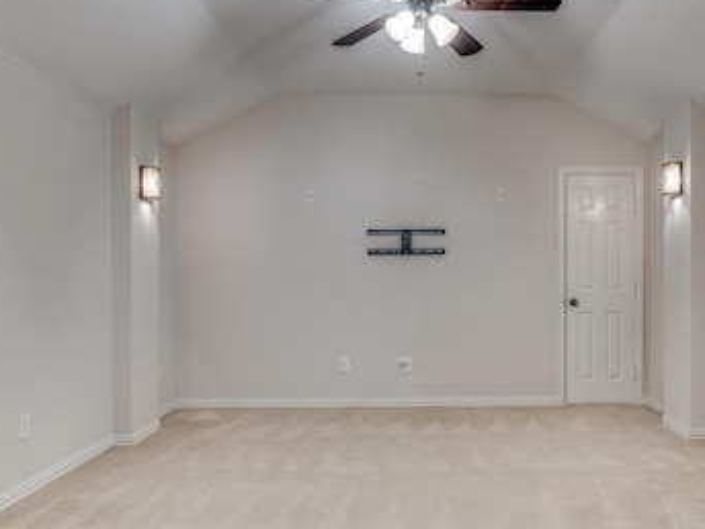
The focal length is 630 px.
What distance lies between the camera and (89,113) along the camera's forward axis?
4.32 meters

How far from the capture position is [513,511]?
3.01 meters

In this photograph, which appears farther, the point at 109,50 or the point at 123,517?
the point at 109,50

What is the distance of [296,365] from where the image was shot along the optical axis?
18.2ft

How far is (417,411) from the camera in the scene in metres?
5.25

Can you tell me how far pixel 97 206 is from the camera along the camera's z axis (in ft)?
14.4

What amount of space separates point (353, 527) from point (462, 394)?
2.69 m

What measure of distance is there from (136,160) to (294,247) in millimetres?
1480

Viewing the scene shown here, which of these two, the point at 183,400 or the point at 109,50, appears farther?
the point at 183,400

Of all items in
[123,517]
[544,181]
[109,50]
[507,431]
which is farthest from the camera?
[544,181]

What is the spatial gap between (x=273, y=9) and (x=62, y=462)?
9.67ft

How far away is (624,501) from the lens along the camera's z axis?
3078 millimetres

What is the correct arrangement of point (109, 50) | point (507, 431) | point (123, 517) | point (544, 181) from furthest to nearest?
1. point (544, 181)
2. point (507, 431)
3. point (109, 50)
4. point (123, 517)

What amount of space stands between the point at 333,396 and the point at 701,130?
3.60 meters

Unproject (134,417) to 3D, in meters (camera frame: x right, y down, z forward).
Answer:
(-1.52, 1.08, 4.58)

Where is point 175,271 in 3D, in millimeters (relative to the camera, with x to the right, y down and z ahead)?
(-1515, 68, 5648)

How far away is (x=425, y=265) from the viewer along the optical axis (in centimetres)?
546

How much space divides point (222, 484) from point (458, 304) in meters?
2.64

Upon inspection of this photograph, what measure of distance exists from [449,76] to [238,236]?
7.39ft

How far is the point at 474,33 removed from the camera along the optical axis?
160 inches

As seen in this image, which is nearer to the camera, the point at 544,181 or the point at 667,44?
the point at 667,44

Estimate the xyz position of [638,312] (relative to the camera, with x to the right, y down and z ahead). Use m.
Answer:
(2.51, 0.42, 5.27)

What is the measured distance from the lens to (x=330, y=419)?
199 inches
